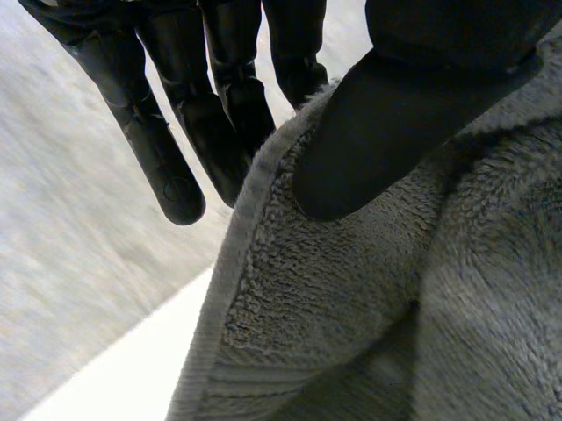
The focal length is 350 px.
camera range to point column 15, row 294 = 0.485 m.
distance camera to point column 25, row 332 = 0.487 m.
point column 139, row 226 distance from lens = 0.590 m.
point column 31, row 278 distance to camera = 0.497 m.
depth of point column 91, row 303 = 0.538 m.
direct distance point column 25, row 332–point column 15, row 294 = 0.057 m.
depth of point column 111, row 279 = 0.557 m.
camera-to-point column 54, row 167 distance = 0.527 m.
